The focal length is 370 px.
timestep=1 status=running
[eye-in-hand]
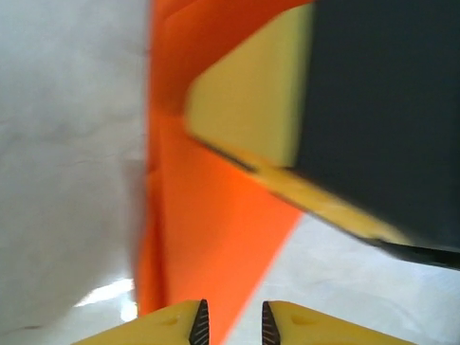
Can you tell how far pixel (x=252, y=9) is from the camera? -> about 5.0 inches
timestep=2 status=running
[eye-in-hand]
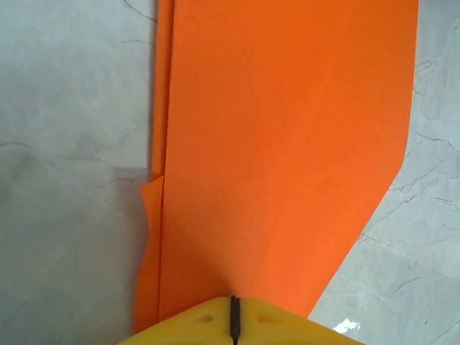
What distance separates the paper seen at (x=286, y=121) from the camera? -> about 3.9 inches
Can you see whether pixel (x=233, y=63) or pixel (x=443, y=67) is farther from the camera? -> pixel (x=443, y=67)
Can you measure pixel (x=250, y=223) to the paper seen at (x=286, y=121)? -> about 1.1 inches
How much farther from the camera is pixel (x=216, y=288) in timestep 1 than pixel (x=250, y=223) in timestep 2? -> 1.4 inches
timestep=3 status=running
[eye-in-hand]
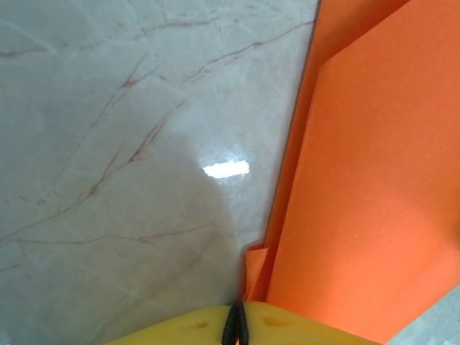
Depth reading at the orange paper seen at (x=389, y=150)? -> about 3.4 inches
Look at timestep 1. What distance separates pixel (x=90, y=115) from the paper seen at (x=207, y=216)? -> about 2.0 inches
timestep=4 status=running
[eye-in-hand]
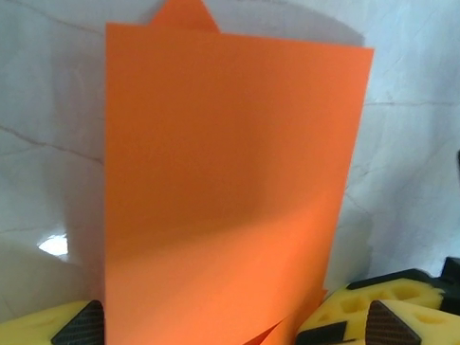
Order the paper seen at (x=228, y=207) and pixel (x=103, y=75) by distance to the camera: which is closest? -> pixel (x=103, y=75)
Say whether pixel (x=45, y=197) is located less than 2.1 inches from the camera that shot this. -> nope
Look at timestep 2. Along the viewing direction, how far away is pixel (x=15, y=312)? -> about 2.6 inches
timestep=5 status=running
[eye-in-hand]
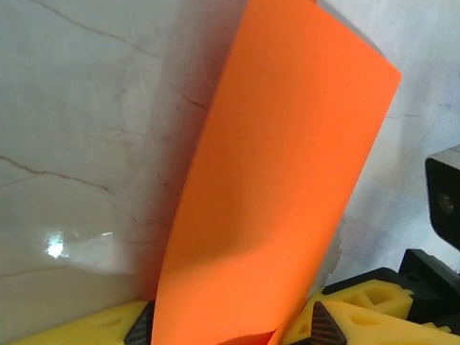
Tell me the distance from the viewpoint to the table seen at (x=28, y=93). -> about 2.2 inches
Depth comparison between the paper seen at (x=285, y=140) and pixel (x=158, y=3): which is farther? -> the paper seen at (x=285, y=140)
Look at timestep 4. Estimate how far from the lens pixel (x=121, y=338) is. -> about 3.7 inches
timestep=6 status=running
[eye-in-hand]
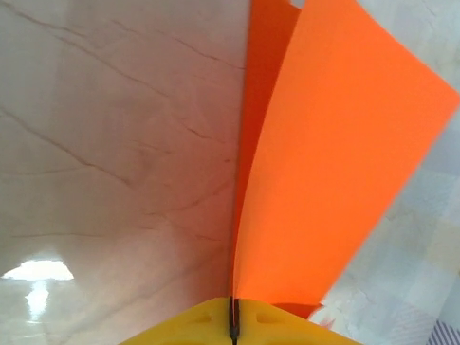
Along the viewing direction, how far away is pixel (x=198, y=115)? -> about 4.6 inches
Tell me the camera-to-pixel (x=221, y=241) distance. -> about 5.7 inches
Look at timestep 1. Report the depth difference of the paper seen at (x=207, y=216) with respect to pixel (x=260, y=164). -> about 1.5 inches
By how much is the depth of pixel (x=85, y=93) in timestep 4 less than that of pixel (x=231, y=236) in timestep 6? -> 2.7 inches
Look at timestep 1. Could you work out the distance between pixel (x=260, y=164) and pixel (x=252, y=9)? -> about 2.6 inches
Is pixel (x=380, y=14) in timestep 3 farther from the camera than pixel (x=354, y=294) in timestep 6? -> nope
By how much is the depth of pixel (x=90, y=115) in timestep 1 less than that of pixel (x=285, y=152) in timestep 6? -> 2.2 inches
